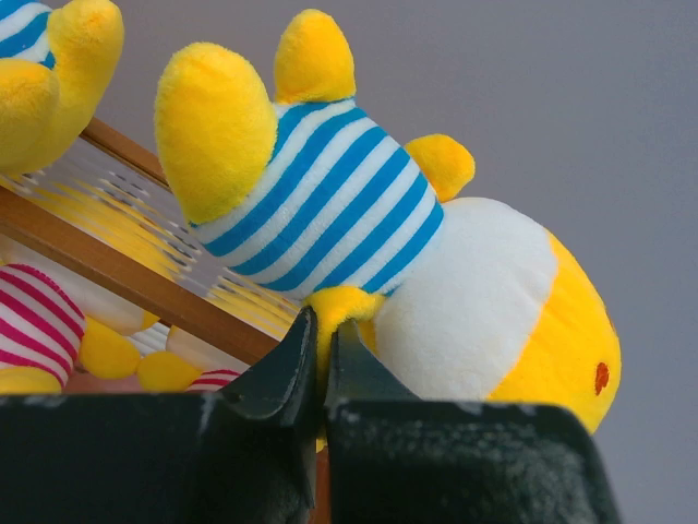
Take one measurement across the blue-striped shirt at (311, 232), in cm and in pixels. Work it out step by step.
Actual size ≈ 6.3 cm
Opposite edges: (273, 290), (382, 130)
Size in the image = √((382 - 273)² + (290 - 130)²) = 194 px
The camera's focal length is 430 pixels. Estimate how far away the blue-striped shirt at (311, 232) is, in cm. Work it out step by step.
Depth = focal length · actual size / size in the image = 430 · 6.3 / 194 = 14.0 cm
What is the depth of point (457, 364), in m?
0.13
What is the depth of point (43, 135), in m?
0.19
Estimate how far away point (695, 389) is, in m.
0.48
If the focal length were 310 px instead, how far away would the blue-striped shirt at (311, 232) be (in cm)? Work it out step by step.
Depth = focal length · actual size / size in the image = 310 · 6.3 / 194 = 10.1 cm
